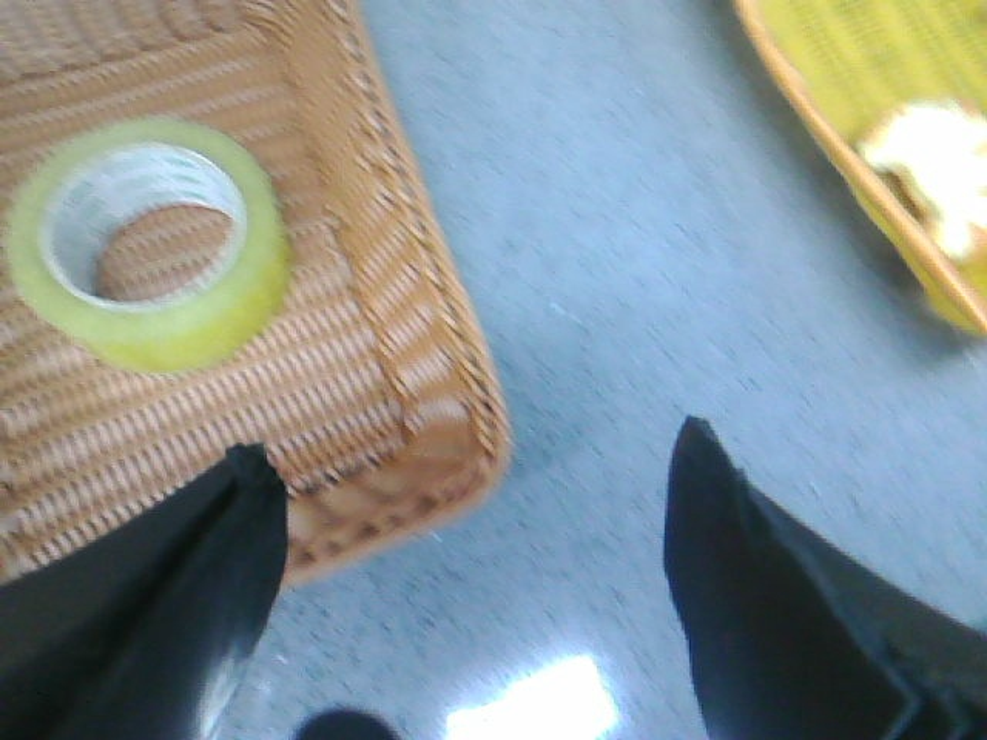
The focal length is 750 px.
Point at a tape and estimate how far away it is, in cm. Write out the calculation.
Pixel: (125, 170)
Endpoints: (122, 124), (172, 370)
Size in pixels = √((172 − 122)² + (370 − 124)²) = 251 px
Real size ≈ 11.3 cm
Depth = focal length × real size / size in pixels = 750 × 11.3 / 251 = 33.8 cm
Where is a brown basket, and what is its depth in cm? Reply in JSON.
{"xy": [367, 392], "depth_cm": 36.0}
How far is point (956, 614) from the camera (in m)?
0.36
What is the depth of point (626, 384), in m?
0.39
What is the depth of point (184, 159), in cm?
33.9
